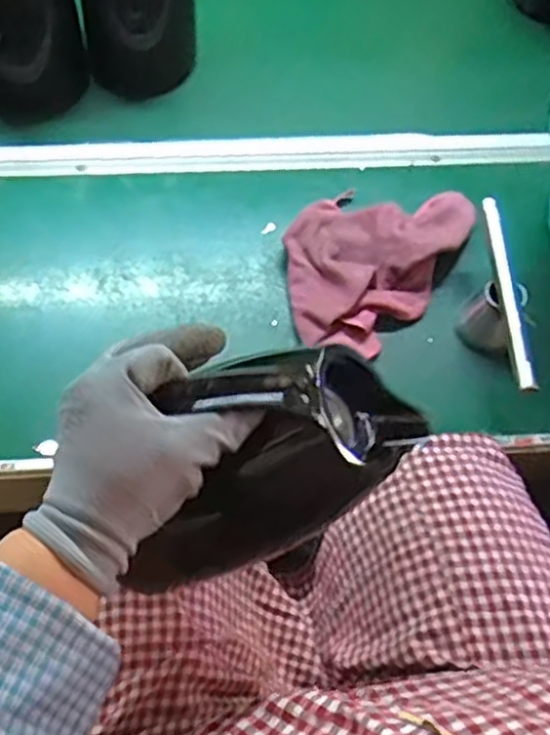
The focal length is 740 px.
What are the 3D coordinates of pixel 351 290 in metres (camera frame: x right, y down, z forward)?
(0.071, -0.072, 0.705)

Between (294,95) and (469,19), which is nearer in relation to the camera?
(469,19)

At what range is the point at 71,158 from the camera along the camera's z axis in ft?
2.586

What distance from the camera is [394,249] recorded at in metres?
0.717

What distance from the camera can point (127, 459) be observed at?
1.103 ft

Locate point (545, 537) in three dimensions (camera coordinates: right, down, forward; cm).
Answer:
(21.1, 13.4, 59.3)

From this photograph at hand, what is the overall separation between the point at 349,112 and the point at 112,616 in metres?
0.905

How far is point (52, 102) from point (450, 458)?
58.3 cm

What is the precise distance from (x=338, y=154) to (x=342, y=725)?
0.662 metres

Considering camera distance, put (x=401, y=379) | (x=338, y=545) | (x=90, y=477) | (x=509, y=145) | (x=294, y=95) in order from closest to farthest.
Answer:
(x=90, y=477)
(x=338, y=545)
(x=401, y=379)
(x=509, y=145)
(x=294, y=95)

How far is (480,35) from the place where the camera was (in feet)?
3.320

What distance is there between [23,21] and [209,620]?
625 millimetres

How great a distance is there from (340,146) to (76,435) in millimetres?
608

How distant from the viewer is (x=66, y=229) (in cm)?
73.9

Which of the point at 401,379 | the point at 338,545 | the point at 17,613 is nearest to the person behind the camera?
the point at 17,613

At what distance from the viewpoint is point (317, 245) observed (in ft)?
2.372

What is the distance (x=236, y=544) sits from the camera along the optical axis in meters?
0.463

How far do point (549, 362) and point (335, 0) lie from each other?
627mm

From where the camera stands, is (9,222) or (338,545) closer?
(338,545)

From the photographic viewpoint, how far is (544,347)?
757 millimetres

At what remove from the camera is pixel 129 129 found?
0.854 meters

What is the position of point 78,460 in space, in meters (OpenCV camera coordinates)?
(-0.093, 0.044, 0.341)

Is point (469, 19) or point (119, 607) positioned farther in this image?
point (469, 19)
